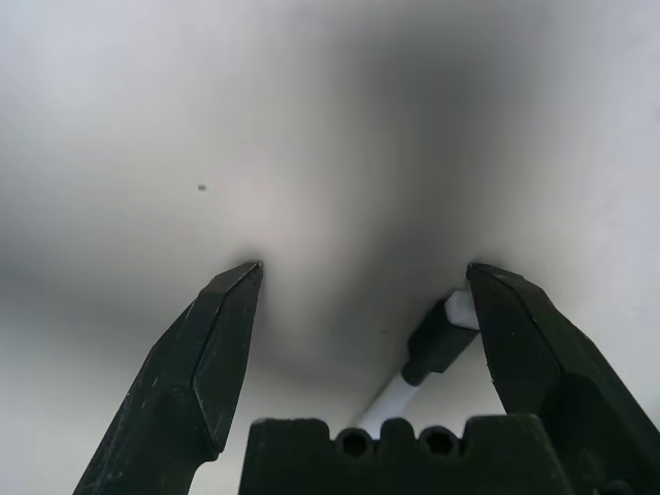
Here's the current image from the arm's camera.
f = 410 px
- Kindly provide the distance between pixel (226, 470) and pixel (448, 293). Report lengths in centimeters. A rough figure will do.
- 13 cm
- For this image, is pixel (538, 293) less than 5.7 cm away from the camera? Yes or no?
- no
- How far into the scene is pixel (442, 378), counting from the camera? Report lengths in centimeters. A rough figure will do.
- 15 cm
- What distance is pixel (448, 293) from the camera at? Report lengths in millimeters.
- 128 mm
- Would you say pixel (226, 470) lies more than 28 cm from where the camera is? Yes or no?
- no
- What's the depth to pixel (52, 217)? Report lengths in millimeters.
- 118 mm
